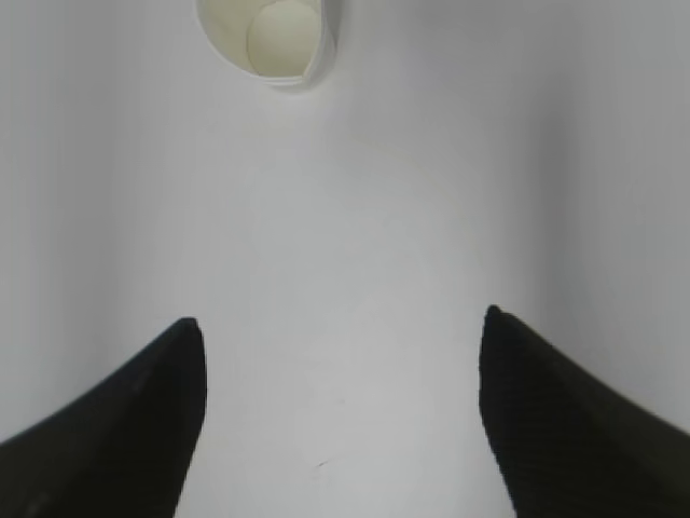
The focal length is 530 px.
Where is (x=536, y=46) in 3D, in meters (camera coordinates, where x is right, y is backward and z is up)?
(0.119, -0.336, 0.121)

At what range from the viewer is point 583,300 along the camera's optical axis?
1.126ft

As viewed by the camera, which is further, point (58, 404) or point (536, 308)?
point (58, 404)

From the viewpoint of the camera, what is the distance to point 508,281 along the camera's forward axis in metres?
0.35

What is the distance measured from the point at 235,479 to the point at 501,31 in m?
0.35

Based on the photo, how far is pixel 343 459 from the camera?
37.1cm

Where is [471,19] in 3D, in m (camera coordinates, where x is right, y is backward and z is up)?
(0.079, -0.340, 0.140)

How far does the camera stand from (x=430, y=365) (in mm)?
359

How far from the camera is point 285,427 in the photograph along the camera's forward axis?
14.74 inches

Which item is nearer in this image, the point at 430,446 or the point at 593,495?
the point at 593,495

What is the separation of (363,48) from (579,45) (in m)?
0.14

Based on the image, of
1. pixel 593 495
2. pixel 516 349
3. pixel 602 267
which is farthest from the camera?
pixel 602 267

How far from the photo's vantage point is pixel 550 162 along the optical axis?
34.0 cm

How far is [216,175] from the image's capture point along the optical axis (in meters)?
0.37

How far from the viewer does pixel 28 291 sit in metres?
0.39

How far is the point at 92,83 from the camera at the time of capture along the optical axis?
0.37 metres

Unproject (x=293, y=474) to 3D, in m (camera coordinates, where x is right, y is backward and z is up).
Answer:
(-0.038, -0.376, -0.166)

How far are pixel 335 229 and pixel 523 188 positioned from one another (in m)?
0.13

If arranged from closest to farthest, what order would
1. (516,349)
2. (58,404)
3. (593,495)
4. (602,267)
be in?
(593,495), (516,349), (602,267), (58,404)

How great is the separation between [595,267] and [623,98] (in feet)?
0.35

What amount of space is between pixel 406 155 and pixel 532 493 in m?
0.27

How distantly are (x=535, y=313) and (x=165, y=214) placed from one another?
0.856 ft

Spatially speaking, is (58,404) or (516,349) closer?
(516,349)
